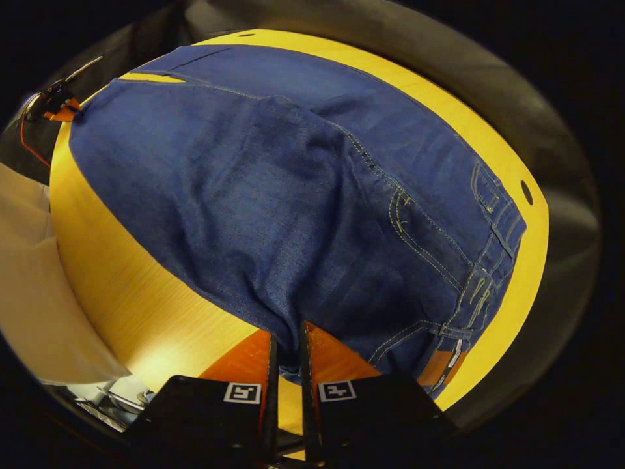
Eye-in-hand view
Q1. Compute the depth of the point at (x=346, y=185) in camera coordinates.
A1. 17.7 centimeters.

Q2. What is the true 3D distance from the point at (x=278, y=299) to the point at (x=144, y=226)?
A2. 14.9 centimeters.

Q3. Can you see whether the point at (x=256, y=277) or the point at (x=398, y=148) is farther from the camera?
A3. The point at (x=398, y=148).

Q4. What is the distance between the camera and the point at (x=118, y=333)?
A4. 12.9 centimeters.

